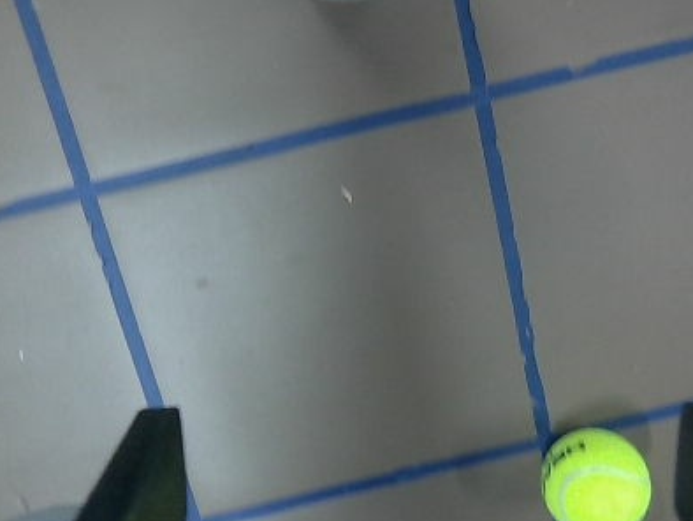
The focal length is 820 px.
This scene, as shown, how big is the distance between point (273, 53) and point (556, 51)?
0.17m

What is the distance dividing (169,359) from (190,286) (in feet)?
0.17

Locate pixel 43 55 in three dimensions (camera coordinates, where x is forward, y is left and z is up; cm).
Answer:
(46.2, 17.0, 11.5)

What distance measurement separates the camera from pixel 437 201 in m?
0.50

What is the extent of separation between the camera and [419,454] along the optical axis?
55.2cm

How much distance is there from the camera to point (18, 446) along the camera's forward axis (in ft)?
1.76

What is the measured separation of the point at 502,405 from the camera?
0.54 m

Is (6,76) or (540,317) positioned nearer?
(6,76)

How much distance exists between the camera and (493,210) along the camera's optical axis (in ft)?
1.65

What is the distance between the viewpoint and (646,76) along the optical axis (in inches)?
18.91

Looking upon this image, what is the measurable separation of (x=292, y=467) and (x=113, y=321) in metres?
0.15

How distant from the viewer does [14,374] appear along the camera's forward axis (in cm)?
52.1

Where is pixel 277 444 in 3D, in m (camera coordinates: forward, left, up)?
(0.545, 0.045, -0.120)

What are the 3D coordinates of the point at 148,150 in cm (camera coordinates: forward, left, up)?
(48.1, 11.5, 6.4)

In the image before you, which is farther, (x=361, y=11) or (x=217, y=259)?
(x=217, y=259)

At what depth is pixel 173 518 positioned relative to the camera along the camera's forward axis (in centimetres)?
14.1

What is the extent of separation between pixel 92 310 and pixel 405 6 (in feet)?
0.86

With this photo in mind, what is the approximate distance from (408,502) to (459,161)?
0.772 ft

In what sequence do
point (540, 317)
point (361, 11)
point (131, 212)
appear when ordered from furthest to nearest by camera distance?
point (540, 317) → point (131, 212) → point (361, 11)

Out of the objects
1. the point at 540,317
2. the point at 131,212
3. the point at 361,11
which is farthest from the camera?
the point at 540,317

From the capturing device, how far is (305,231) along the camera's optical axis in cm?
50.1

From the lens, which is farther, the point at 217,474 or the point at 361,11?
the point at 217,474

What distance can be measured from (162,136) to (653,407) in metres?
0.36
